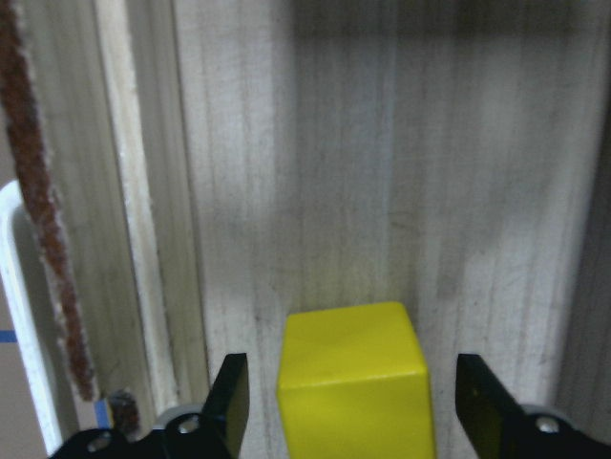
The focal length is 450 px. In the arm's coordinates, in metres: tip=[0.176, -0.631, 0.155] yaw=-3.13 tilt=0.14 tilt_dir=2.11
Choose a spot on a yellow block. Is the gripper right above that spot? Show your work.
Yellow block: pixel (353, 394)
Where the gripper would land: (345, 336)
Gap right in the picture ≈ 0.000 m
Gap up in the picture ≈ -0.005 m
Picture right, in the arm's axes = (cos(yaw), sin(yaw)) = (cos(-3.13), sin(-3.13)) = (-1.000, -0.012)
Picture up, in the arm's axes = (-sin(yaw), cos(yaw)) = (0.012, -1.000)
Move = gap right × picture right + gap up × picture up = 0.000 × (-1.000, -0.012) + (-0.005) × (0.012, -1.000) = (0.000, 0.005) m
Goal = tip + move = (0.176, -0.631) + (0.000, 0.005) = (0.176, -0.626) m
Length of the move = √(0.000² + 0.005²) = 0.005 m
Lined up (within 0.02 m)? 0.005 < 0.02, so yes
